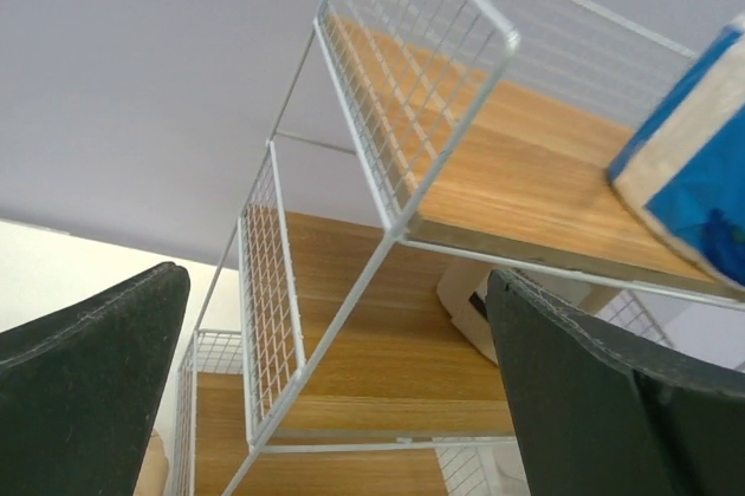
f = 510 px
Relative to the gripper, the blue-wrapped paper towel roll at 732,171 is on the right.
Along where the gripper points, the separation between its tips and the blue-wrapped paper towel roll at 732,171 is 9 centimetres.
